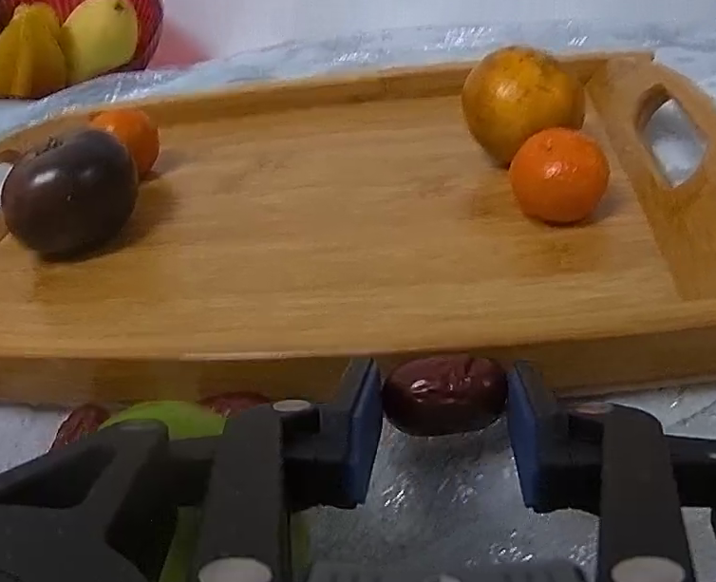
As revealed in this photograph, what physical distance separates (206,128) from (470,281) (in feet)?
0.76

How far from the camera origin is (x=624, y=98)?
0.31m

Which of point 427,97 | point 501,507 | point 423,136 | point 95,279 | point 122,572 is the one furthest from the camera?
point 427,97

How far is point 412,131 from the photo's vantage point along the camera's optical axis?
35.0 centimetres

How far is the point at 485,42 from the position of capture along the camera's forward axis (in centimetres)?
53.9

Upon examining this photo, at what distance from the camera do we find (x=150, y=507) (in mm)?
86

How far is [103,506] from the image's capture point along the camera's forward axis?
0.244 feet

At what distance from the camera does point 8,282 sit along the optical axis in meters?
0.28

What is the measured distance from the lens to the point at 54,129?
1.287 feet

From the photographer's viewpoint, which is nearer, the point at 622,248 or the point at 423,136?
the point at 622,248

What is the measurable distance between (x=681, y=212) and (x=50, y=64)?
52.6 cm

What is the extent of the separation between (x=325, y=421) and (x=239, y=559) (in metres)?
0.04

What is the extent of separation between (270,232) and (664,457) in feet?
0.72

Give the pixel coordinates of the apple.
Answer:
[167, 419]

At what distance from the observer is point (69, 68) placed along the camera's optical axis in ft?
1.85

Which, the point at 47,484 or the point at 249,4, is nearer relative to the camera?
the point at 47,484

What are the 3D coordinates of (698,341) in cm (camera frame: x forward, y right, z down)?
(16.8, 8.7, 1.5)

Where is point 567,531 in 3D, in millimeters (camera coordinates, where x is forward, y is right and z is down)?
(154, 47, 57)
